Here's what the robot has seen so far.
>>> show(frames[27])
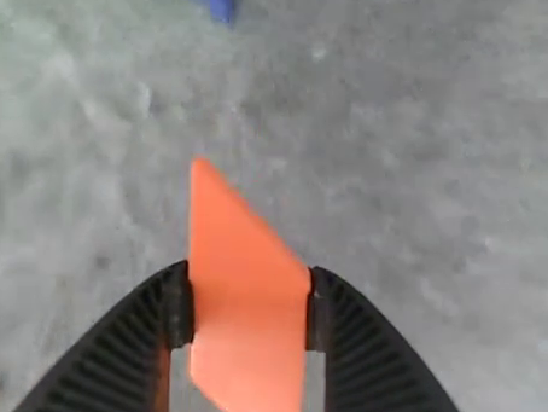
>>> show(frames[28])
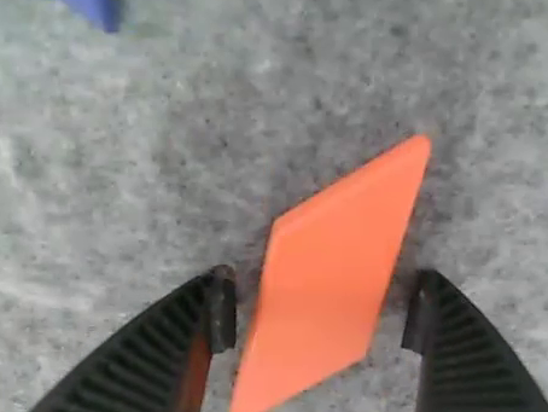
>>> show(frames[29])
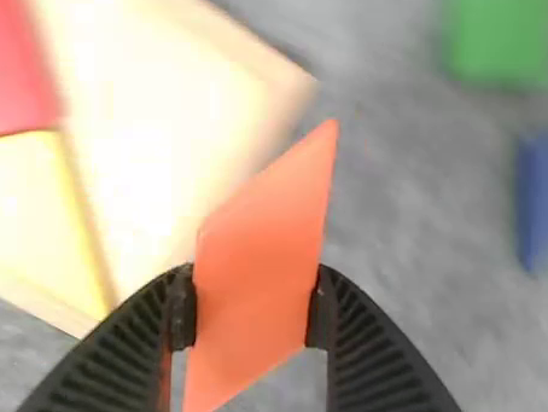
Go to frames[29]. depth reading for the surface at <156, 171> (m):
0.19
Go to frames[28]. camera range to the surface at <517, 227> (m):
0.12
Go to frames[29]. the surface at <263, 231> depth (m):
0.11
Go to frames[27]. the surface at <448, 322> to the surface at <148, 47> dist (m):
0.14
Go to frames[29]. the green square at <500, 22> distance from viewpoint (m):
0.19
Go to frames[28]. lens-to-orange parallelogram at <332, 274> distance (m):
0.11
